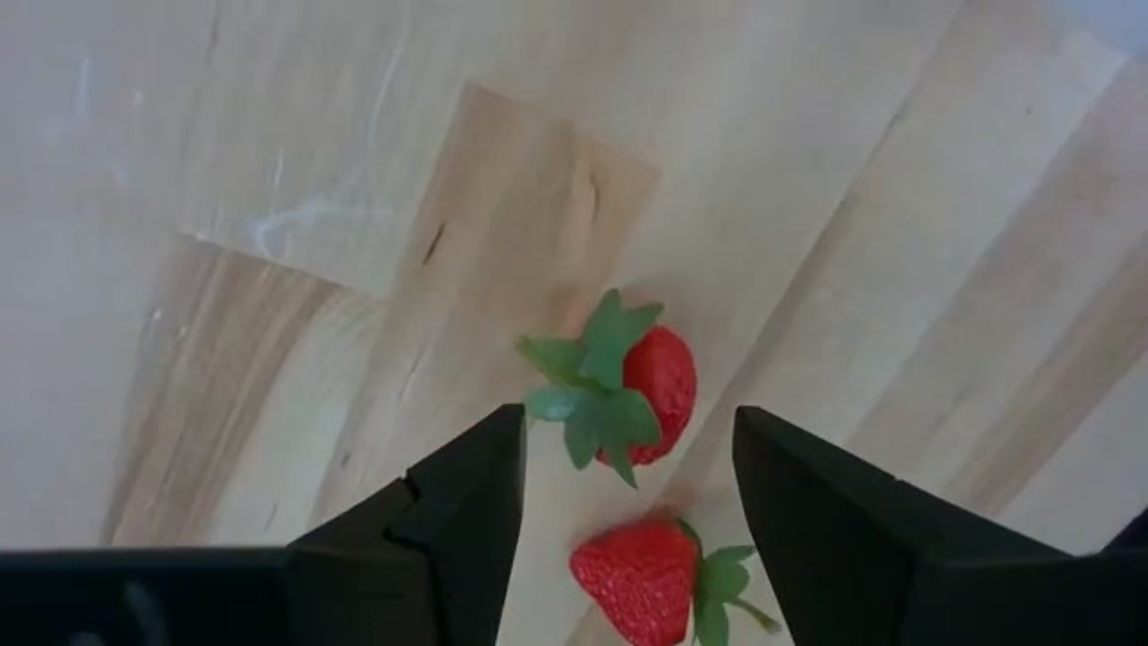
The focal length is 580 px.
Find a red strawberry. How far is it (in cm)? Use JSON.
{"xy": [635, 564], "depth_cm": 15.0}
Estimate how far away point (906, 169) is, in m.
0.134
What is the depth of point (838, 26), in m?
0.117
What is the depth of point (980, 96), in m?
0.130
